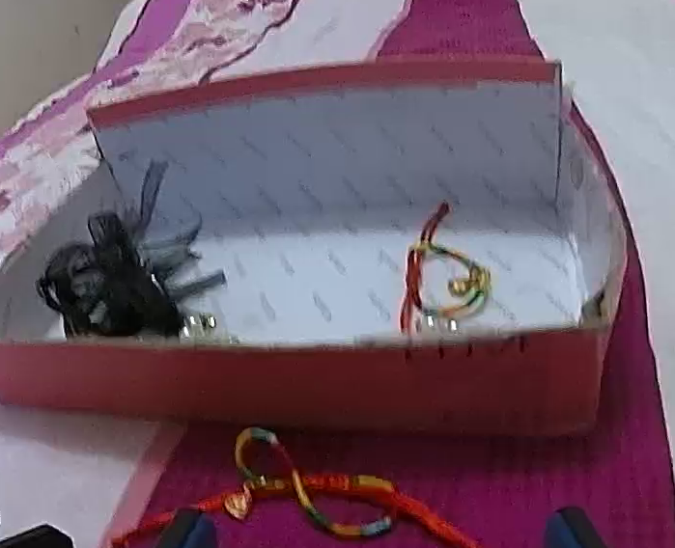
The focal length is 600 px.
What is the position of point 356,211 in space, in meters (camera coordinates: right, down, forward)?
(0.011, -0.035, 0.333)

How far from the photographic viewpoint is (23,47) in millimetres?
1852

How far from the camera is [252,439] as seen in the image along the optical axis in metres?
0.186

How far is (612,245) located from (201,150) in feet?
0.758

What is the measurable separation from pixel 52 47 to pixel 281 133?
2146mm

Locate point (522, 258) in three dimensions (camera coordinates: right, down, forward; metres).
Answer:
(0.086, -0.009, 0.268)

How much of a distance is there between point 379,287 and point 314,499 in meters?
0.113

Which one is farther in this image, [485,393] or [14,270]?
[14,270]

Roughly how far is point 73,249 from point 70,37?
2.270m

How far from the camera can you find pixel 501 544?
0.152m

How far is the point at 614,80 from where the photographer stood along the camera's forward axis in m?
0.459

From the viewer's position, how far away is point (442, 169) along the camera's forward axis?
30.9 cm

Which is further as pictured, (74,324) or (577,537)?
(74,324)

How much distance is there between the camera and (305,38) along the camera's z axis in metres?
0.785

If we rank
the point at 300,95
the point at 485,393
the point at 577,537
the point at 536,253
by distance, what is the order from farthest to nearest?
the point at 300,95
the point at 536,253
the point at 485,393
the point at 577,537

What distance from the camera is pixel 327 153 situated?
0.321 metres

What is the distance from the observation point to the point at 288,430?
20.6 centimetres

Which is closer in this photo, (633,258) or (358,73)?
(633,258)

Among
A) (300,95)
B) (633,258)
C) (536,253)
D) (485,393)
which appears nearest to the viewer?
(485,393)

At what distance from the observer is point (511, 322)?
23.2cm

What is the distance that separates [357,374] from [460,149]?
163mm

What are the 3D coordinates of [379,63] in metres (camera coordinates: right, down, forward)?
(0.019, -0.105, 0.280)

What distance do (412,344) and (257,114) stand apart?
19.2 centimetres
